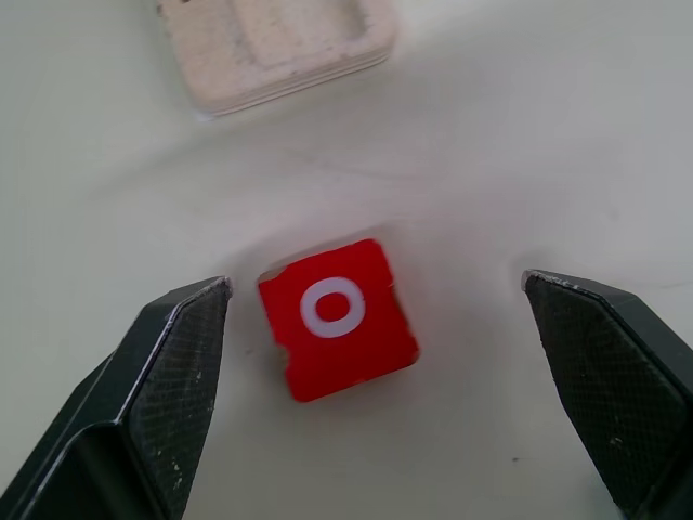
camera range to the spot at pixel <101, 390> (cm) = 6.0
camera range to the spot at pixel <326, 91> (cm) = 11.6
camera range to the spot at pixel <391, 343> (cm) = 9.8
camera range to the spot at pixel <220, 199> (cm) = 11.1
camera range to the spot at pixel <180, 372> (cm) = 7.1
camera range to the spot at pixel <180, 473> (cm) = 6.8
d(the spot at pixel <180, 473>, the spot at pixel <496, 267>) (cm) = 8.2
